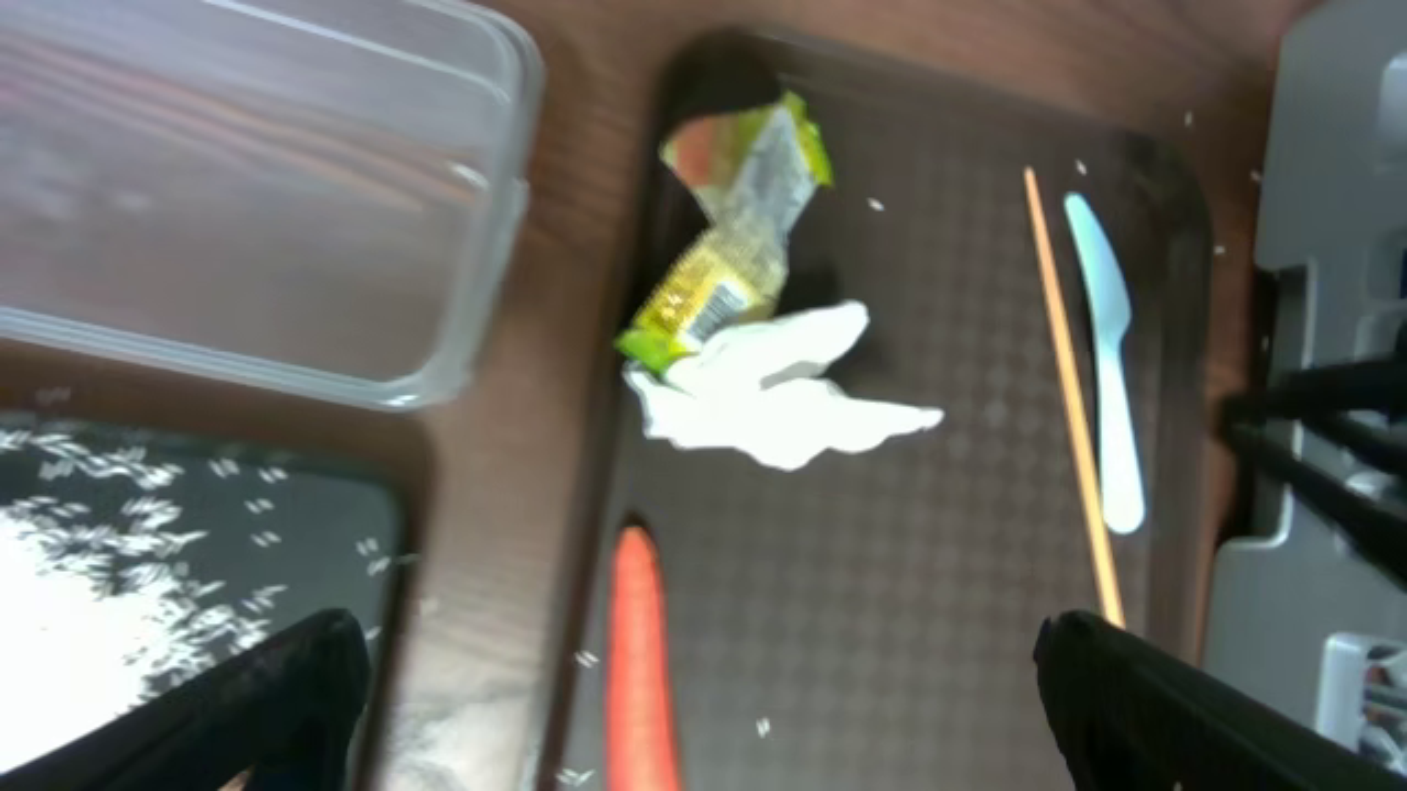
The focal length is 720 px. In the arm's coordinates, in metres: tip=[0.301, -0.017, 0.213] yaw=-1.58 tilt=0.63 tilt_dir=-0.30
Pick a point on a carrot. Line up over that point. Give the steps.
Carrot: pixel (643, 745)
Going straight down, the gripper lands at: (600, 545)
Offset right in the image ≈ 0.018 m
Offset up in the image ≈ -0.076 m
Image right, in the arm's axes = (cos(yaw), sin(yaw)) = (cos(-1.58), sin(-1.58)) = (-0.009, -1.000)
Image up, in the arm's axes = (-sin(yaw), cos(yaw)) = (1.000, -0.009)
Move = offset right × image right + offset up × image up = 0.018 × (-0.009, -1.000) + (-0.076) × (1.000, -0.009) = (-0.076, -0.017) m
New position = tip + move = (0.301, -0.017) + (-0.076, -0.017) = (0.225, -0.034) m
Length of the move = √((-0.076)² + (-0.017)²) = 0.078 m
Lined up already (within 0.02 m)? 0.078 ≥ 0.02, so no
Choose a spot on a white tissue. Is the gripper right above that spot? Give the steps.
White tissue: pixel (739, 398)
Going straight down, the gripper lands at: (600, 545)
Offset right in the image ≈ 0.053 m
Offset up in the image ≈ 0.061 m
Image right, in the arm's axes = (cos(yaw), sin(yaw)) = (cos(-1.58), sin(-1.58)) = (-0.009, -1.000)
Image up, in the arm's axes = (-sin(yaw), cos(yaw)) = (1.000, -0.009)
Move = offset right × image right + offset up × image up = 0.053 × (-0.009, -1.000) + 0.061 × (1.000, -0.009) = (0.061, -0.054) m
New position = tip + move = (0.301, -0.017) + (0.061, -0.054) = (0.362, -0.071) m
Length of the move = √(0.061² + (-0.054)²) = 0.081 m
Lined up (within 0.02 m)? 0.081 ≥ 0.02, so no
